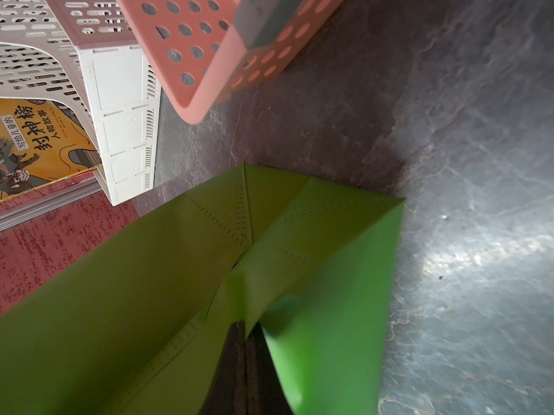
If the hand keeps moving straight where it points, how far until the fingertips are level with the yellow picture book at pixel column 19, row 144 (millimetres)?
261 millimetres
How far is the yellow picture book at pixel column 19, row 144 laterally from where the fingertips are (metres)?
0.316 metres to the left
